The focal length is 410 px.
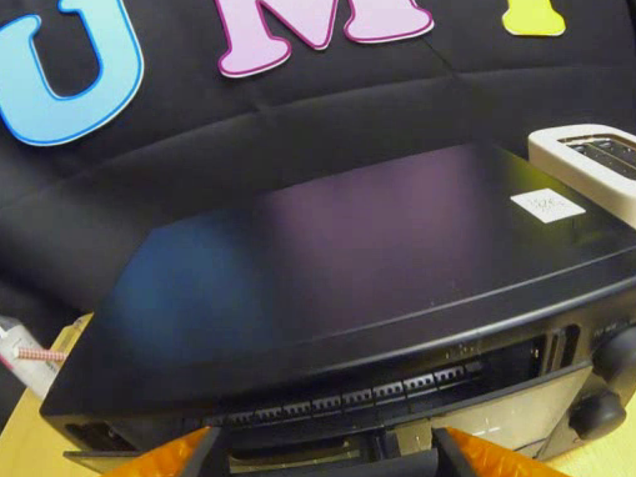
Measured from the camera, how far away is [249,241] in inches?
10.15

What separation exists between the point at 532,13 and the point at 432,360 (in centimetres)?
80.8

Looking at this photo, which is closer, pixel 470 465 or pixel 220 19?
pixel 470 465

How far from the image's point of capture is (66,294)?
66.2 cm

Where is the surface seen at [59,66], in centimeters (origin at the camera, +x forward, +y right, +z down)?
(51.5, -42.0, -33.5)

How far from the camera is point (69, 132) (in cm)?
56.6

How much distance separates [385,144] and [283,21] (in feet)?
0.942

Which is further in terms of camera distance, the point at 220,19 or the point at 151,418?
the point at 220,19

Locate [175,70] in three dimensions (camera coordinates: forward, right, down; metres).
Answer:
(0.565, -0.221, -0.306)

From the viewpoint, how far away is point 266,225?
0.275 metres

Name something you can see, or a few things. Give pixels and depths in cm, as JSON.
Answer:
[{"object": "white toaster", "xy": [625, 179], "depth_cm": 27.5}, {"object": "small tube", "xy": [19, 351], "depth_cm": 37.7}, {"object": "black toaster oven", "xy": [376, 296], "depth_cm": 16.9}]

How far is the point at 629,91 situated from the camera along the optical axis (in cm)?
69.0

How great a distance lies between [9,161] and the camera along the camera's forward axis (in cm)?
55.0

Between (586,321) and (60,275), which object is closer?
(586,321)

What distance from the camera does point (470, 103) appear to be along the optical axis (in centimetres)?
64.7

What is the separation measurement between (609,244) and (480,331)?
3.52 inches

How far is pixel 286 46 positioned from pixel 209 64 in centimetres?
12.3

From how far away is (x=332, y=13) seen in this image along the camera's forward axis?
0.558 metres
